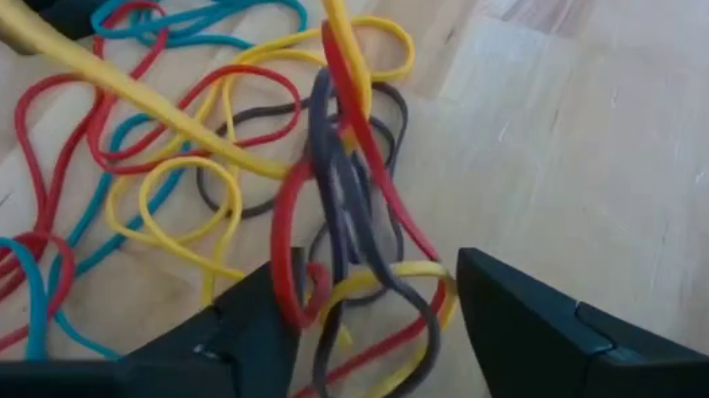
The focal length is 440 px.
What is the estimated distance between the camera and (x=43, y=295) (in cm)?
12.1

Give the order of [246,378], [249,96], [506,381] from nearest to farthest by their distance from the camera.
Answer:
1. [246,378]
2. [506,381]
3. [249,96]

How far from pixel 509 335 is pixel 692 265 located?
0.085 m

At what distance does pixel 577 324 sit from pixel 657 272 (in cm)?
8.0

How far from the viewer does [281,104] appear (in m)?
0.158

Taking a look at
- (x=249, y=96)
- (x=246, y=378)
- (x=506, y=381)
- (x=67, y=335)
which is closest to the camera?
(x=246, y=378)

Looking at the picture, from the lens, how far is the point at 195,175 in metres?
0.146

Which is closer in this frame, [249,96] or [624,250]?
[624,250]

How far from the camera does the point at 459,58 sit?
165mm

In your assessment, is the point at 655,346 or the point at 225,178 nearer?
the point at 655,346

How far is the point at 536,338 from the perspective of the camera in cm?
7.4

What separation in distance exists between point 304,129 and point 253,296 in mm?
86

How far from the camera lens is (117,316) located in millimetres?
127

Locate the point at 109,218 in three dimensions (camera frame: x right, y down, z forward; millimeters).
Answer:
(-77, 6, 136)

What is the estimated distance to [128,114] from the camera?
15.9 centimetres

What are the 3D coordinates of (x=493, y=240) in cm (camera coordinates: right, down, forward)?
(4.2, 1.2, 13.4)

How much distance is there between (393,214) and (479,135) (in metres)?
0.043

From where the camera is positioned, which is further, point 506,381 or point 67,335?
point 67,335

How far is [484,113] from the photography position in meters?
0.154

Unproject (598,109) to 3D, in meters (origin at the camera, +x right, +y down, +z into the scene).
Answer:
(0.085, -0.031, 0.153)

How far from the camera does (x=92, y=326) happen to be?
12.6 cm

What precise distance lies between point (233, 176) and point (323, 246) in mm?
38

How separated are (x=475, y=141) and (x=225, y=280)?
9.2cm
